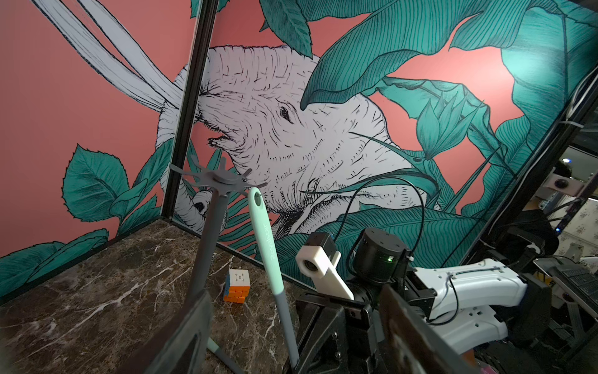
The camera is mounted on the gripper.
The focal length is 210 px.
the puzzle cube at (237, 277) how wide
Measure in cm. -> 6.3 centimetres
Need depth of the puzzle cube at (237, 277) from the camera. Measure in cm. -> 57.4 centimetres
